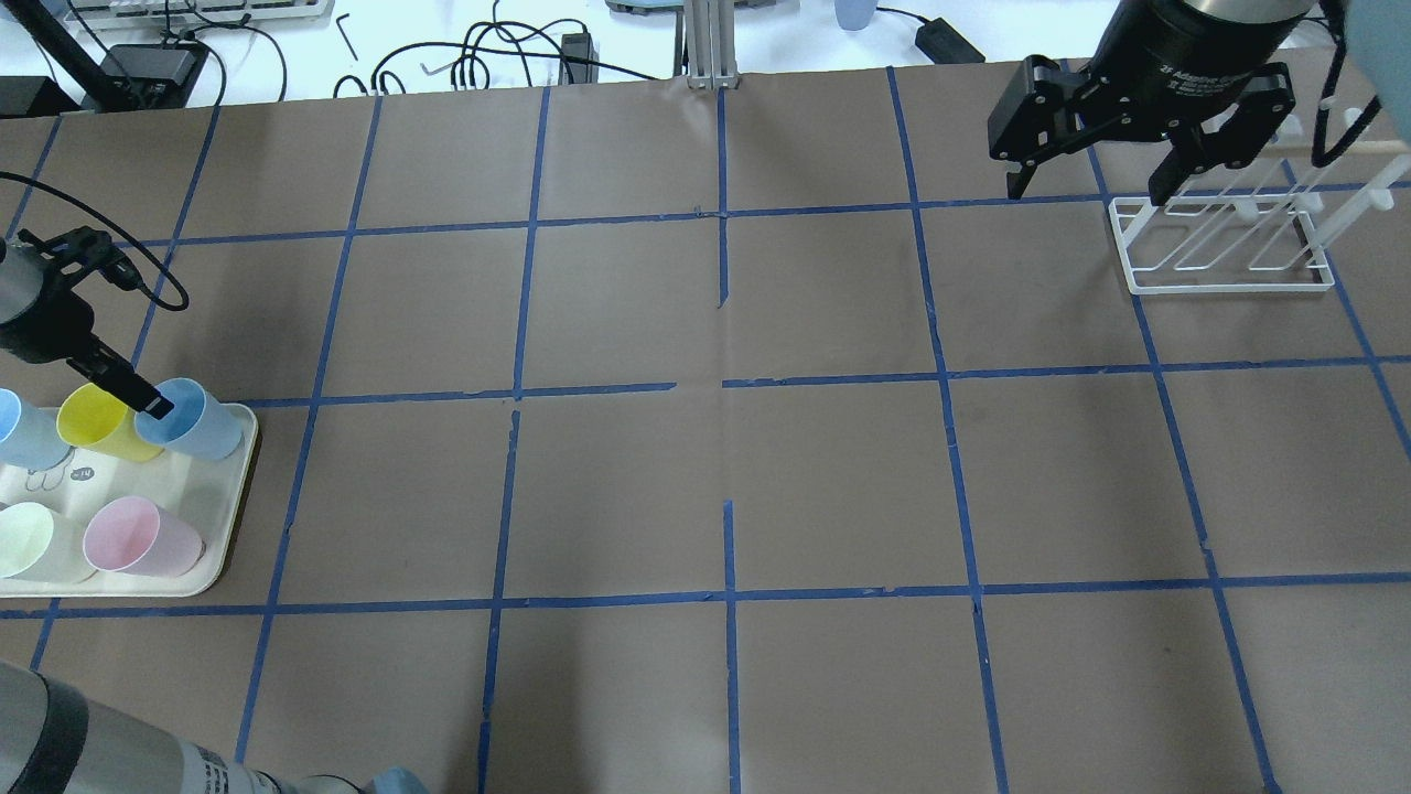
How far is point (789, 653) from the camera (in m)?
0.761
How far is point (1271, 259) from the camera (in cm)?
90.0
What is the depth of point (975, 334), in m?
0.897
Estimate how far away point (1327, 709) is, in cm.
71.9
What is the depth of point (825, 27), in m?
1.215
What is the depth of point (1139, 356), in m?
0.869
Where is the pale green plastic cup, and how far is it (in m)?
(38, 543), 0.796 m
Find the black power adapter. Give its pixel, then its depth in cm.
(936, 40), 116.8 cm
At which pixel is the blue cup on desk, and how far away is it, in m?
(851, 14), 1.184 m
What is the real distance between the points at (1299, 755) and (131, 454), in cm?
122.7
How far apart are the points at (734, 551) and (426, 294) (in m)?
0.500
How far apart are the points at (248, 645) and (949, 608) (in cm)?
71.1
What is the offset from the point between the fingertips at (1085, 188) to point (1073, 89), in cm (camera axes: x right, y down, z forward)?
-4.8, -3.1, -8.5
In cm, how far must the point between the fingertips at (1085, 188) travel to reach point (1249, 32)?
16.3
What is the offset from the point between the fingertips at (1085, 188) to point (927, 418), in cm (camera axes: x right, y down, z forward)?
-0.6, 16.3, 34.7
